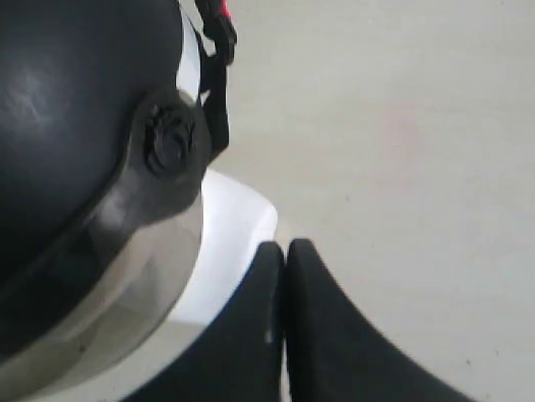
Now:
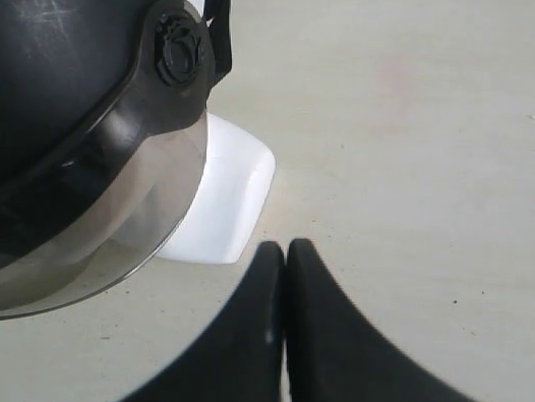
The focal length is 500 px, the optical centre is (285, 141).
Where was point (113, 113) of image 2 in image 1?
[100, 213]
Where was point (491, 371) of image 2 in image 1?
out of view
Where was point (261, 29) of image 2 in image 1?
[264, 76]
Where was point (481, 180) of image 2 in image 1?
[491, 235]
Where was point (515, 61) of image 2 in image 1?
[522, 109]
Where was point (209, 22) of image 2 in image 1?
[204, 98]
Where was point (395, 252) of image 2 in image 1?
[403, 313]
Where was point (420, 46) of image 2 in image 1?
[424, 93]
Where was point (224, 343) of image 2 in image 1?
on the gripper
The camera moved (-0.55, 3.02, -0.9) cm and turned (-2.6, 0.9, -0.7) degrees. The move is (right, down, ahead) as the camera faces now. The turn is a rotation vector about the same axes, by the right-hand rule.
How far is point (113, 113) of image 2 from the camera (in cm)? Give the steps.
Same point in image 1: (100, 213)
Lens distortion: small
With the camera's turn undone = (100, 213) rotated by (2.6, -0.9, 0.7) degrees = (91, 188)
Parallax in y = 188 - 113 = 75 px
Pixels from centre = 188 - 141 = 47 px
Depth = (focal length × move down - pixels from centre × move ahead) / parallax = (500 × 3.02 - 47 × (-0.9)) / 75 = (1510 - (-42.3)) / 75 = 1552.3 / 75 = 20.7 cm
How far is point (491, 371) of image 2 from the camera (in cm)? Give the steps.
Same point in image 1: out of view, so can't triangulate
Depth ≈ 41.3 cm
